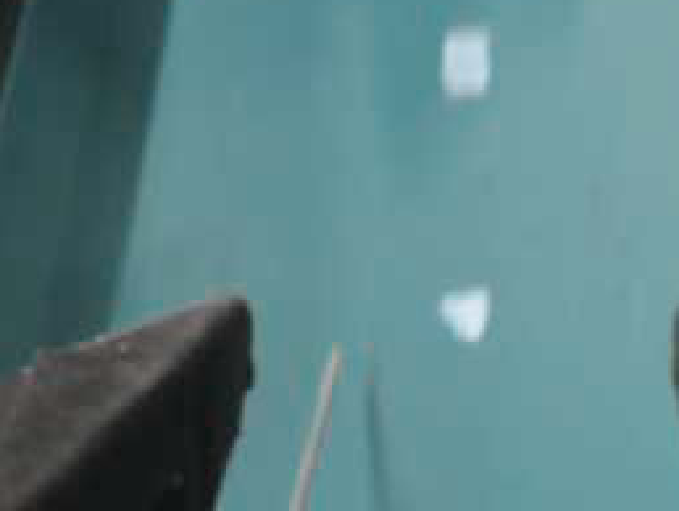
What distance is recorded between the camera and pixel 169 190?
0.379 metres

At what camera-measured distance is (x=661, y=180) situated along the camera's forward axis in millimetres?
379

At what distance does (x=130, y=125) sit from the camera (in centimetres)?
39.1

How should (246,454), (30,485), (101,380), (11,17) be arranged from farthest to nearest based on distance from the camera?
(11,17) > (246,454) > (101,380) > (30,485)

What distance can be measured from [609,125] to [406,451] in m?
0.098

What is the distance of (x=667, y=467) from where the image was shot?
334 mm

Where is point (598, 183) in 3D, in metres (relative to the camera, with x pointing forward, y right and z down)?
(0.379, 0.058, -0.016)

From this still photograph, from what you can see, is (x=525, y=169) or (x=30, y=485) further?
(x=525, y=169)

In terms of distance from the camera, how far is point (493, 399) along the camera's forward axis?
345 millimetres

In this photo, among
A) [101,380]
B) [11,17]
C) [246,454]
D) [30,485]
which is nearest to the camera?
[30,485]

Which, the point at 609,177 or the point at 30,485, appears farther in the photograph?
the point at 609,177

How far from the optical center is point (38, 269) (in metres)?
0.367

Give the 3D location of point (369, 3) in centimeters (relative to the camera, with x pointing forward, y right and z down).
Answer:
(41.4, 0.7, -6.1)

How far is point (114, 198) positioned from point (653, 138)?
0.121 metres

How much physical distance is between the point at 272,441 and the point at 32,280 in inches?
2.55

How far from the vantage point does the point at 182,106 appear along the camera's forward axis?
394 millimetres

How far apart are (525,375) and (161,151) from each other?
0.098m

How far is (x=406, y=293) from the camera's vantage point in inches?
14.22

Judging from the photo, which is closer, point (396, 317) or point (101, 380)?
point (101, 380)

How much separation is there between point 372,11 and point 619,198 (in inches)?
3.12

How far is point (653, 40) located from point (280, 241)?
106 millimetres

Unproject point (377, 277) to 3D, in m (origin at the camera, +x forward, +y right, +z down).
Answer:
(0.364, 0.008, 0.005)

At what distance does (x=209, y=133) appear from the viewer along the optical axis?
38.9 cm
